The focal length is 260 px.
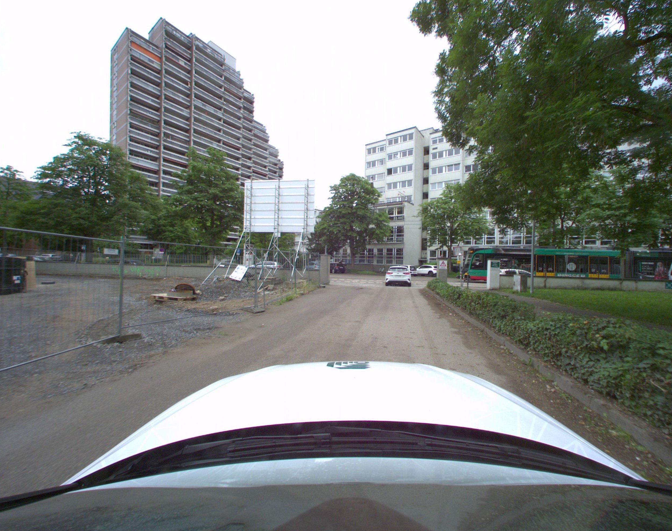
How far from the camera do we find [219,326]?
6.37m

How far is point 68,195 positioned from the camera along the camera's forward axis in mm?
24854

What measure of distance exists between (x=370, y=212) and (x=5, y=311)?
1483 inches

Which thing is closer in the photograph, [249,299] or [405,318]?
[405,318]

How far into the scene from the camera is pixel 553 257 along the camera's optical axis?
73.4 feet

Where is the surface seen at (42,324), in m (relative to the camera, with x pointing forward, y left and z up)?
(6.25, 6.75, -1.34)

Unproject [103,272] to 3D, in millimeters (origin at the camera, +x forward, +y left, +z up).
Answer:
(20661, 17879, -485)

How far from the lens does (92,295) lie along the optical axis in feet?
36.2

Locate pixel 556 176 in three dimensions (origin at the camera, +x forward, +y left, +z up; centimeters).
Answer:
(471, -416, 166)

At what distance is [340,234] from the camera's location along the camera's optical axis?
3434cm

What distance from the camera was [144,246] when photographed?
59.5 m

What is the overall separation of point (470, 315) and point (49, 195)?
37.2 metres

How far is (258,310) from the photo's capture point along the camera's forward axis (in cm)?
816

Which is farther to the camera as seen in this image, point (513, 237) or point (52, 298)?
point (513, 237)

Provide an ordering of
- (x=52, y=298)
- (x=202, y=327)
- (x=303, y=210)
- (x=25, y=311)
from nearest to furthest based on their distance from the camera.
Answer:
1. (x=202, y=327)
2. (x=25, y=311)
3. (x=52, y=298)
4. (x=303, y=210)

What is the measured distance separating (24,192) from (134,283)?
82.0ft

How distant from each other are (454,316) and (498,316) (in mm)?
1996

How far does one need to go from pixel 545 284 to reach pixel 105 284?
2533 centimetres

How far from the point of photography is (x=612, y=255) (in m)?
21.4

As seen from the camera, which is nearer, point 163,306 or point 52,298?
point 163,306

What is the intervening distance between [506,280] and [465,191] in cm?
1087

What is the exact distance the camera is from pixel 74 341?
205 inches

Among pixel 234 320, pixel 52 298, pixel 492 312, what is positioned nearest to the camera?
pixel 492 312
